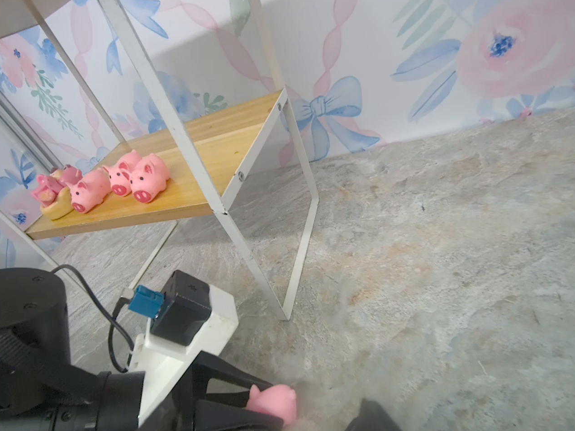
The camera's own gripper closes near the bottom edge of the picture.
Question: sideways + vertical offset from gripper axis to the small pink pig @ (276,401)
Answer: right by 0.2 centimeters; down by 12.8 centimeters

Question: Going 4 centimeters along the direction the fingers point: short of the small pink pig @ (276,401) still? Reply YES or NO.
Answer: YES

